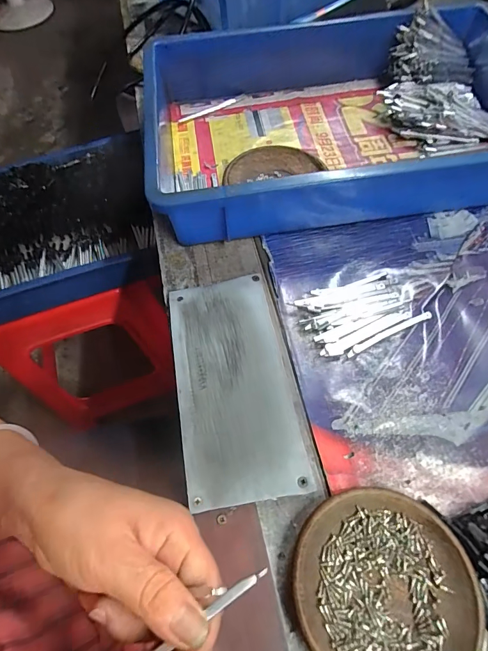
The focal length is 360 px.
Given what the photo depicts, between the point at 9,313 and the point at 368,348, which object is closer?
the point at 368,348

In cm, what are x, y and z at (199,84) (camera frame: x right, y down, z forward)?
(-6.1, -33.0, 49.5)

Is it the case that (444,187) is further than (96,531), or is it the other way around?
(444,187)

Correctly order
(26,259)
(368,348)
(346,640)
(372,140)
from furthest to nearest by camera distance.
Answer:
1. (26,259)
2. (372,140)
3. (368,348)
4. (346,640)

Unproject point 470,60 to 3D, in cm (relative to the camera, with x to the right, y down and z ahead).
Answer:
(29.0, -34.0, 47.1)

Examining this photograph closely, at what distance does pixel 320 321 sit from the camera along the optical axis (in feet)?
1.100

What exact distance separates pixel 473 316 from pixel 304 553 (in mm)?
257

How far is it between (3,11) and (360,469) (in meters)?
2.359

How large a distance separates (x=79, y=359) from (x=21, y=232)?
1.723ft

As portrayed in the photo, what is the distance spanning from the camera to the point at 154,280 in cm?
63.2

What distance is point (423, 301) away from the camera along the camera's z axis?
347mm

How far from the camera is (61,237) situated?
607 mm

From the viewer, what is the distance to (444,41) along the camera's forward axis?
0.465m

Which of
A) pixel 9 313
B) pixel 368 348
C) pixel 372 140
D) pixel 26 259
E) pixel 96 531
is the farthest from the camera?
pixel 26 259

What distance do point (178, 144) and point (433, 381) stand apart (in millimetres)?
396

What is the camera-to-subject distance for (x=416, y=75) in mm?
448

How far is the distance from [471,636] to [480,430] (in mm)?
135

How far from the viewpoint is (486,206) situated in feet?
1.295

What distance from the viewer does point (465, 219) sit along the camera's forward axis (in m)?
0.393

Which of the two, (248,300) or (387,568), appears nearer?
(387,568)

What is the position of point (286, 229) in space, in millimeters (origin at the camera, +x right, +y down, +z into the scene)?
(45, -102, 382)

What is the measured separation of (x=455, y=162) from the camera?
323 millimetres

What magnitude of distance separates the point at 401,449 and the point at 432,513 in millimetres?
47
